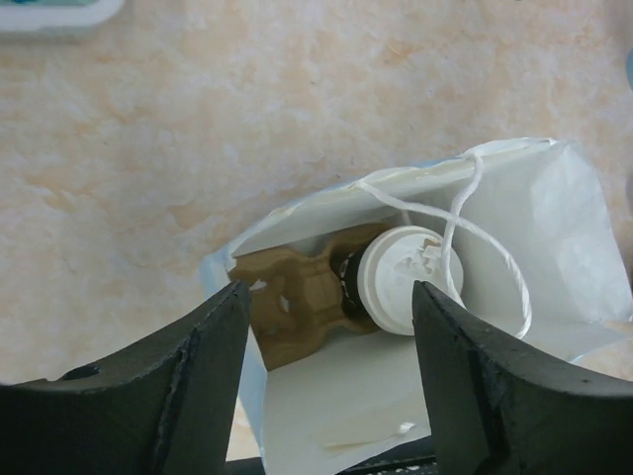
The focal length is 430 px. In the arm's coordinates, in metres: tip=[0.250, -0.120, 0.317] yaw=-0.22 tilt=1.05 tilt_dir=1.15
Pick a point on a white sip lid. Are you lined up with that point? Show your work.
White sip lid: at (401, 259)
Spot straight below the gripper: (233, 297)
Gap right in the image: about 0.112 m
Gap up in the image: about 0.030 m
Image right, in the arm's axes = (cos(yaw), sin(yaw)) = (cos(-0.22), sin(-0.22)) = (0.976, -0.218)
Image up, in the arm's axes = (-sin(yaw), cos(yaw)) = (0.218, 0.976)
Move = gap right * image right + gap up * image up = 0.112 * (0.976, -0.218) + 0.030 * (0.218, 0.976) = (0.116, 0.005) m
Target = tip + move = (0.250, -0.120) + (0.116, 0.005) = (0.366, -0.115) m
Length of the move = sqrt(0.116^2 + 0.005^2) = 0.116 m
Lined up (within 0.02 m)? 0.116 >= 0.02, so no
